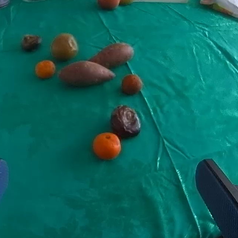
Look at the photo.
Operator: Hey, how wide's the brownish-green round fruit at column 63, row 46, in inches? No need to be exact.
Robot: Approximately 2 inches
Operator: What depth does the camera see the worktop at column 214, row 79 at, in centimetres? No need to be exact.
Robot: Approximately 39 centimetres
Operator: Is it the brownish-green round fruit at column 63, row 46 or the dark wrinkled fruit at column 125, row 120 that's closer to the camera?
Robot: The dark wrinkled fruit
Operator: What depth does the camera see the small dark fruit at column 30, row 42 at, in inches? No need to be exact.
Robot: Approximately 16 inches
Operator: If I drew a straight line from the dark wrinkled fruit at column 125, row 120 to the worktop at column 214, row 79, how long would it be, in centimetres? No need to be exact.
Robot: Approximately 22 centimetres
